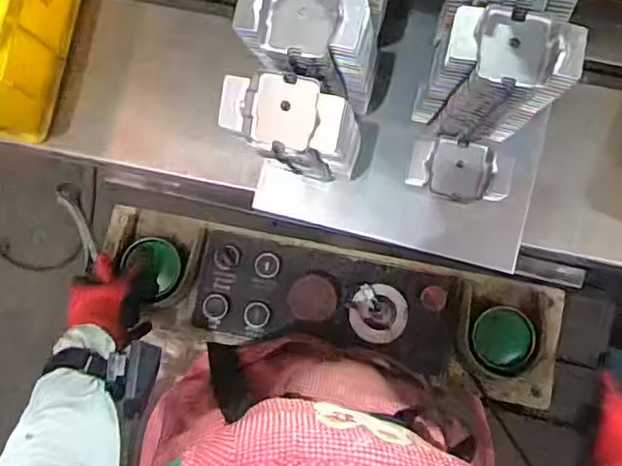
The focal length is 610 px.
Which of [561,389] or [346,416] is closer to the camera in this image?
[346,416]

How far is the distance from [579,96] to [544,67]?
0.197 meters

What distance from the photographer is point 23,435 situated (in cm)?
48.4

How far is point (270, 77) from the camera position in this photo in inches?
17.31

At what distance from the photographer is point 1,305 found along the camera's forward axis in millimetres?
1749

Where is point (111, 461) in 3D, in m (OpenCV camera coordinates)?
(-0.158, 0.181, 0.481)

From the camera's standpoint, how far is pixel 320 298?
717mm

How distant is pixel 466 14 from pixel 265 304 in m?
0.420

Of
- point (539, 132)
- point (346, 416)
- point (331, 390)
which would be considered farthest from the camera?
point (539, 132)

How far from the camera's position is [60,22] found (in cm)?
60.0

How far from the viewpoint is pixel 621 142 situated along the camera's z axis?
595 mm

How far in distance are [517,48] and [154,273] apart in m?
0.461

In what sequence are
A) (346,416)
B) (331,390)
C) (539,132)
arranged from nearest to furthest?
1. (346,416)
2. (331,390)
3. (539,132)

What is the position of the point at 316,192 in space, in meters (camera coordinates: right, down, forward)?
(0.005, -0.041, 0.616)

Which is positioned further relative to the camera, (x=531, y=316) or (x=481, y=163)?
(x=531, y=316)

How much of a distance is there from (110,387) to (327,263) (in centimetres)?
29.0

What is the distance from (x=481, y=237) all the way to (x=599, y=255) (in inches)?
4.60

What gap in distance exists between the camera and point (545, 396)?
0.710m

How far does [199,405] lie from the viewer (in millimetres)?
551

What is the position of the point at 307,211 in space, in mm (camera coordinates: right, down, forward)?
(-3, -22, 620)

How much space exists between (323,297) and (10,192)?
1.330 meters

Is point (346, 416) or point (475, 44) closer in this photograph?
point (346, 416)

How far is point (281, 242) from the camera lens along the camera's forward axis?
0.735m
